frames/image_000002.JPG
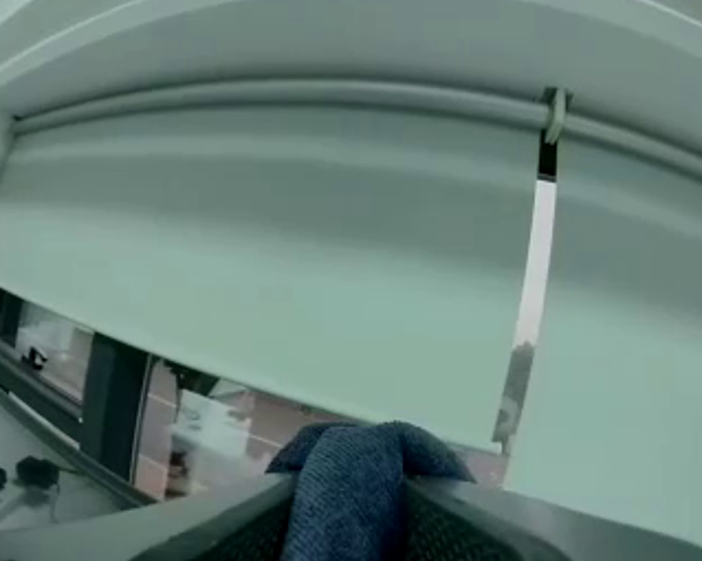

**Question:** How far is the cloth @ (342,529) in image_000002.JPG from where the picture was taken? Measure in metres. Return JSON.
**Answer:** {"value_m": 0.079}

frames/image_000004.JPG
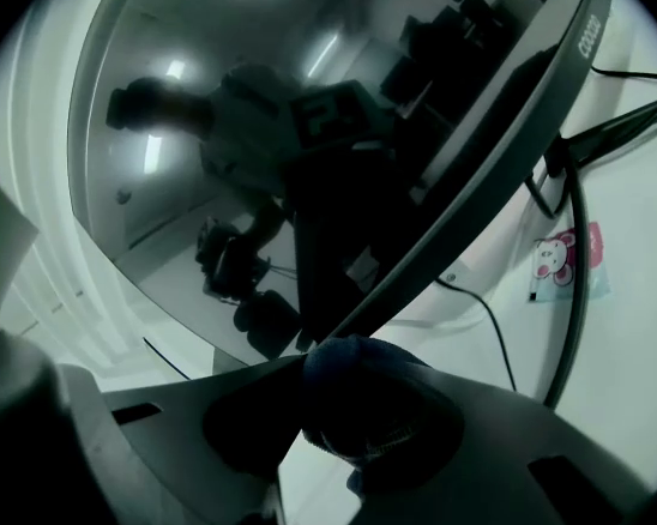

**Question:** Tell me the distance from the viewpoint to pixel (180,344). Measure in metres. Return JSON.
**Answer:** {"value_m": 0.872}

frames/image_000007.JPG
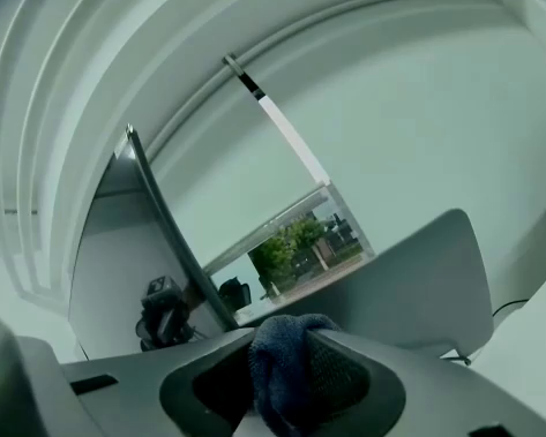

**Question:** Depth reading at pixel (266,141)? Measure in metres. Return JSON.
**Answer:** {"value_m": 0.549}

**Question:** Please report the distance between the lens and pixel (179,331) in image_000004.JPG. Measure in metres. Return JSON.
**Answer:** {"value_m": 0.920}

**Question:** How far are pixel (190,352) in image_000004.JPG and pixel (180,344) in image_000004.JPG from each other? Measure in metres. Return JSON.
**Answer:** {"value_m": 0.081}

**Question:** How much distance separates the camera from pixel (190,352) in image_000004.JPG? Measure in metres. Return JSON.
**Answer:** {"value_m": 0.873}

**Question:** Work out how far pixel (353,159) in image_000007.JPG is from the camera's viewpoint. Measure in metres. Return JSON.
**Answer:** {"value_m": 0.458}

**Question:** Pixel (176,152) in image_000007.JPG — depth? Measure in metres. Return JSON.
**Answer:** {"value_m": 0.686}

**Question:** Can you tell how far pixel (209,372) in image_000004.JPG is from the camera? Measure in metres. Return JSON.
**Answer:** {"value_m": 0.859}

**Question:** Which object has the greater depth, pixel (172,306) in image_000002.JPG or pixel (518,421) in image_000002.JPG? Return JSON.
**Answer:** {"value": "pixel (172,306) in image_000002.JPG"}

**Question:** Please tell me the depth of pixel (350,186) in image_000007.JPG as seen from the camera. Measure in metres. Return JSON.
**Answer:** {"value_m": 0.459}

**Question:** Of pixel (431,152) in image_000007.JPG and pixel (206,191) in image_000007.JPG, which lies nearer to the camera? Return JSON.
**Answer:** {"value": "pixel (431,152) in image_000007.JPG"}

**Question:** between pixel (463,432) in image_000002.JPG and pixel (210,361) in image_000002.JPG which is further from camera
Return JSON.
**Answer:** {"value": "pixel (210,361) in image_000002.JPG"}

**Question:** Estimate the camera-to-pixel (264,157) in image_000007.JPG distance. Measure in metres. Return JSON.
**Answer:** {"value_m": 0.548}

